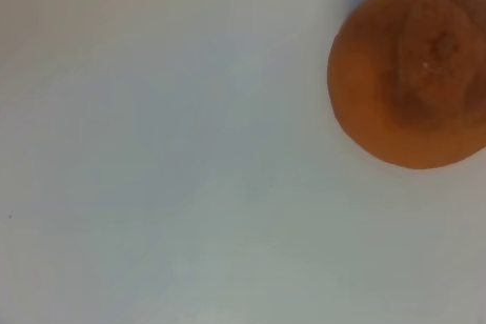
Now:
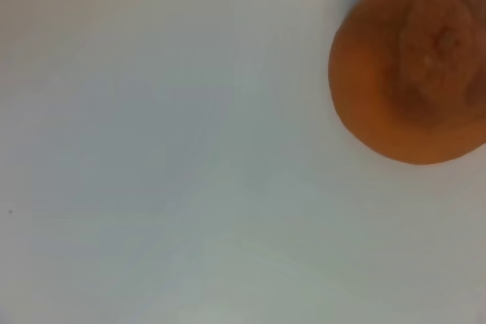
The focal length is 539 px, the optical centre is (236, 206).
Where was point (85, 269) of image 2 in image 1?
[85, 274]
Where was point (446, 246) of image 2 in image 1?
[446, 250]
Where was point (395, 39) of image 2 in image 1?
[393, 44]
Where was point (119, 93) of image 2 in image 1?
[119, 98]
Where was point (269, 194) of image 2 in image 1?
[269, 198]
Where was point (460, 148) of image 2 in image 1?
[459, 153]
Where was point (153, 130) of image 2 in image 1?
[152, 136]
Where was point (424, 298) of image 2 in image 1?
[424, 302]
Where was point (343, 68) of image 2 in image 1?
[342, 74]
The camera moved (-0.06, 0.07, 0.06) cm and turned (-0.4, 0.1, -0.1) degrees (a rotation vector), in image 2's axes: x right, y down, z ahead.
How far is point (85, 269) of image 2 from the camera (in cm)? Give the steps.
In image 1: (85, 274)
Lens distortion: small
Corrected for the turn = (85, 274) rotated by (0.4, -0.1, 0.1) degrees = (84, 270)
Shift in x = 84 - 85 = -1 px, too small to triangulate
Depth by eye ≈ 28.9 cm
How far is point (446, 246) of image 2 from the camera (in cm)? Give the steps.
In image 1: (446, 250)
Lens distortion: small
Corrected for the turn = (446, 250) rotated by (0.4, -0.1, 0.1) degrees = (445, 247)
Shift in x = 445 - 446 = -1 px, too small to triangulate
Depth by eye ≈ 27.0 cm
